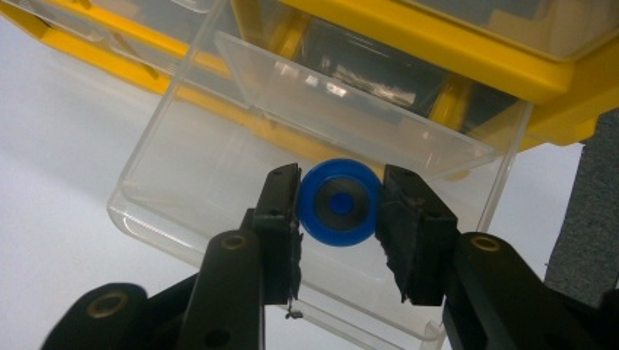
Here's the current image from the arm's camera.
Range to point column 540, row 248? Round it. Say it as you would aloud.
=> thirty centimetres
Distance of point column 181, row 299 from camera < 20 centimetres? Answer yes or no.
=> yes
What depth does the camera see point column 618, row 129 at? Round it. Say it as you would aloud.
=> one hundred nine centimetres
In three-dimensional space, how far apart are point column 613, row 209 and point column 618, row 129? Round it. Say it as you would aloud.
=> twenty-eight centimetres
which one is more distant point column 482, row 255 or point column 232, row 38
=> point column 232, row 38
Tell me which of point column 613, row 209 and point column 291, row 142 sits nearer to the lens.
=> point column 291, row 142
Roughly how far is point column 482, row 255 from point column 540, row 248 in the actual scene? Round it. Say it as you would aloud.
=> thirty centimetres
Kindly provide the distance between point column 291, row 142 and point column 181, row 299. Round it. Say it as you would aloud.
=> twenty-four centimetres
